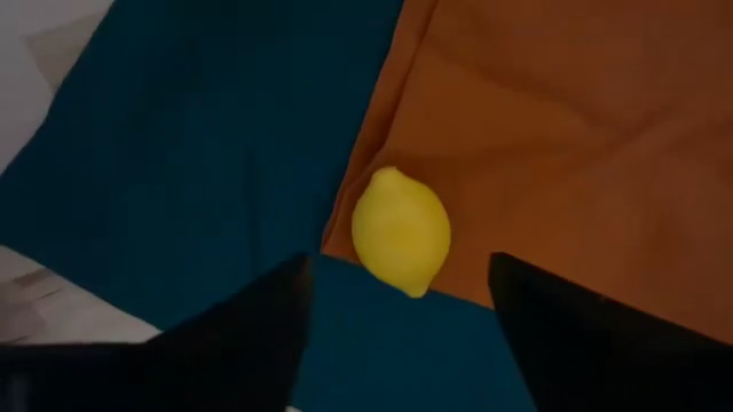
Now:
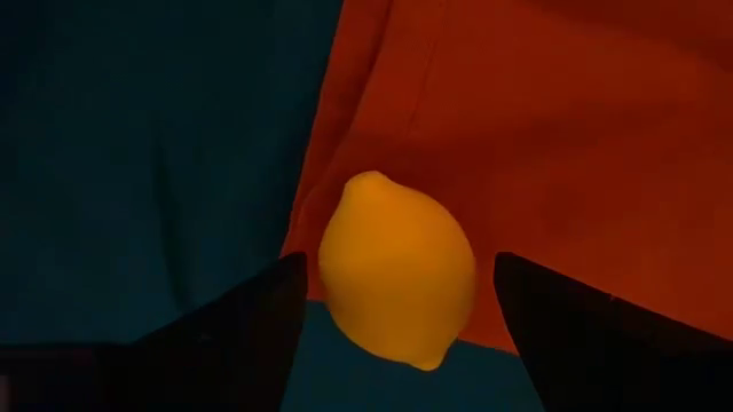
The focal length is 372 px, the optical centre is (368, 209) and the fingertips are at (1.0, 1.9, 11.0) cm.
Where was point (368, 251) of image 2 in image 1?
[385, 214]
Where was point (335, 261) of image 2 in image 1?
[363, 220]
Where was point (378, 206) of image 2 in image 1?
[393, 187]
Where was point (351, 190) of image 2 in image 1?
[376, 177]
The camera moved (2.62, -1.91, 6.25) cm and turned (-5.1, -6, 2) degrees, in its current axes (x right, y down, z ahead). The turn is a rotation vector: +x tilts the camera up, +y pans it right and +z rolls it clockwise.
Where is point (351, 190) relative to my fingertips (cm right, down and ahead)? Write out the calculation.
Match in image 1: (376, 177)
Lens distortion: small
With the camera's turn undone = (376, 177) rotated by (5.1, 6, -2) degrees = (414, 142)
Shift in x = 414 − 351 = 63 px
Pixels from centre = 414 − 368 = 46 px
Depth = (focal length × move right − pixels from centre × move ahead) ÷ shift = (372 × 2.62 − 46 × 6.25) ÷ 63 = (974.64 − 287.5) ÷ 63 = 687.14 ÷ 63 = 10.9 cm
Right of the camera = (x − centre x) × depth ÷ focal length = (351 − 368) × 10.9 ÷ 372 = -0.5 cm
Down from the camera = (y − centre y) × depth ÷ focal length = (190 − 209) × 10.9 ÷ 372 = -0.6 cm
Offset = (right, down, depth) − fingertips = (-0.5, -0.6, 10.9) − (1.0, 1.9, 11.0) = (-1.5, -2.5, -0.1) cm
Between the fingers? no
